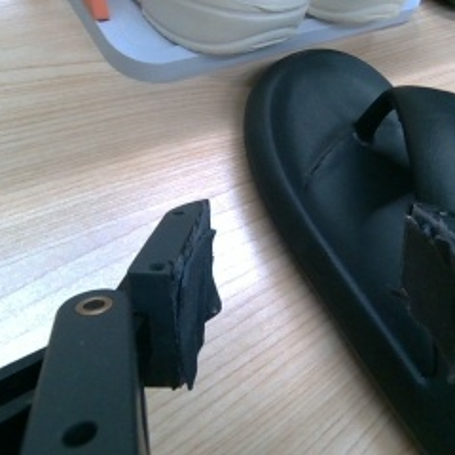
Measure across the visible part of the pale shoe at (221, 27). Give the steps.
Actual size ≈ 7.0 cm
Edge pixels: (154, 27), (296, 27)
Size in the image = 296 - 154 = 142 px
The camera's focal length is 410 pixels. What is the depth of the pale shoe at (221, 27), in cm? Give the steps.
Depth = focal length × actual size / size in the image = 410 × 7.0 / 142 = 20.2 cm
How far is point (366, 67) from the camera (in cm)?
23.1
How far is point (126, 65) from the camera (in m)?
0.19
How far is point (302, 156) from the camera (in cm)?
19.2
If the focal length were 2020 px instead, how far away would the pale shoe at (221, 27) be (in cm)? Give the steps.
Depth = focal length × actual size / size in the image = 2020 × 7.0 / 142 = 99.6 cm
